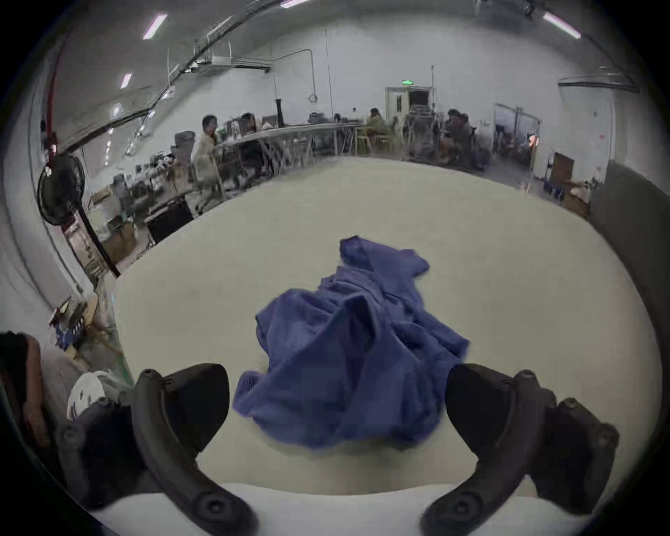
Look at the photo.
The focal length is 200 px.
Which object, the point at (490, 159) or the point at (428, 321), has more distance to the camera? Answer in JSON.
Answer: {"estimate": "point at (490, 159)"}
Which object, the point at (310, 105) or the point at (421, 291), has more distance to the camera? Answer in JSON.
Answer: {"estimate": "point at (310, 105)"}
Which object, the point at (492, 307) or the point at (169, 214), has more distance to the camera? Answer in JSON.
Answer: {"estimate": "point at (169, 214)"}
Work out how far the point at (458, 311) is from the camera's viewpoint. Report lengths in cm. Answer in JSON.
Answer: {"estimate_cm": 25.7}
